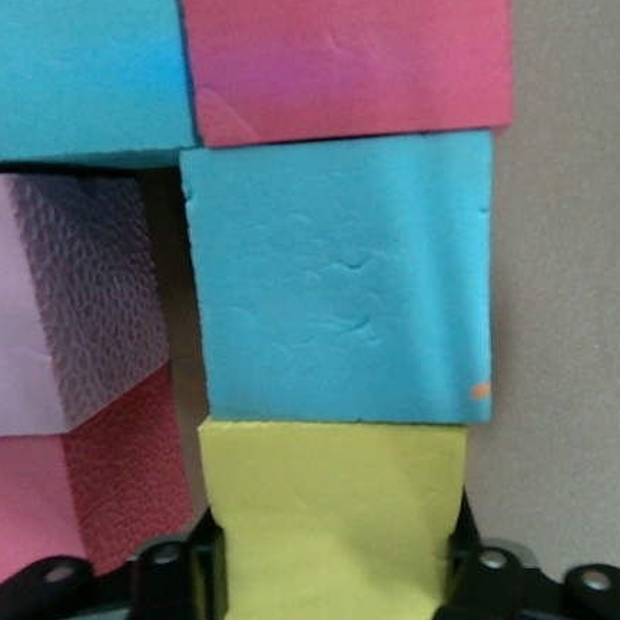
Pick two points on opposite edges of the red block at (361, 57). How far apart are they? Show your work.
True span ≈ 6.0 cm
Edges: (189, 57), (511, 57)
Apparent span = 511 − 189 = 322 px
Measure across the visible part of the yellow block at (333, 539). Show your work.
True span ≈ 5.0 cm
Edges: (225, 536), (446, 543)
Apparent span = √((446 − 225)² + (543 − 536)²) = 221 px
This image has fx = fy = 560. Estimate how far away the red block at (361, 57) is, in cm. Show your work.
Distance from the camera = focal length × true span / apparent span = 560 × 6.0 / 322 = 10.4 cm
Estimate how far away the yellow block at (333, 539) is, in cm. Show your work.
Distance from the camera = focal length × true span / apparent span = 560 × 5.0 / 221 = 12.7 cm
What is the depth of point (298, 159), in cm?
10.7
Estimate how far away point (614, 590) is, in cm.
10.3
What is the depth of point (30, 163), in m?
0.122
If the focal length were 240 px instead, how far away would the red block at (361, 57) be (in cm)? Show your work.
Distance from the camera = focal length × true span / apparent span = 240 × 6.0 / 322 = 4.5 cm
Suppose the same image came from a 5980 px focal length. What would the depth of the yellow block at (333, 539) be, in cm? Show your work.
Distance from the camera = focal length × true span / apparent span = 5980 × 5.0 / 221 = 135.3 cm
